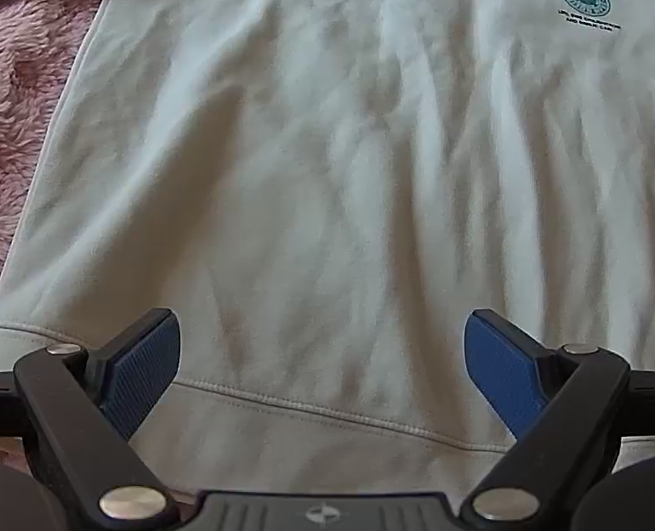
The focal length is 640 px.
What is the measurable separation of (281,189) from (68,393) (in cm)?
24.2

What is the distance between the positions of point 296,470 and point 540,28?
345 mm

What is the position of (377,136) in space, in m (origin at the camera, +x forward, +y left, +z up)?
(0.339, -0.027, 0.069)

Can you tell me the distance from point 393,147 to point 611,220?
13.6cm

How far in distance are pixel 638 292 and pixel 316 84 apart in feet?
0.720

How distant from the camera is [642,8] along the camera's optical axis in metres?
0.457

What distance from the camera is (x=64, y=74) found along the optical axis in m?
0.348

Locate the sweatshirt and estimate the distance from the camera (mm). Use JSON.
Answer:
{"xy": [359, 110], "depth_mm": 348}

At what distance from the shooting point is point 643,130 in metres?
0.387

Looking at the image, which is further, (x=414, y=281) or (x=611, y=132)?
(x=611, y=132)

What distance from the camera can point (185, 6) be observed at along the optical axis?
0.381 m

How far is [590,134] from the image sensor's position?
0.374m

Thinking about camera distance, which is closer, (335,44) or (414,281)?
(414,281)

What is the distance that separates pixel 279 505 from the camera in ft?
0.215

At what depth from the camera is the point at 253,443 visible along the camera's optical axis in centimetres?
26.0

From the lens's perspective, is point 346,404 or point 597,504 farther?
point 346,404

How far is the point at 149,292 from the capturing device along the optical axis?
11.13 inches

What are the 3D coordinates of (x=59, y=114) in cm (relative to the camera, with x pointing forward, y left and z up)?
(32.2, 14.8, 8.0)
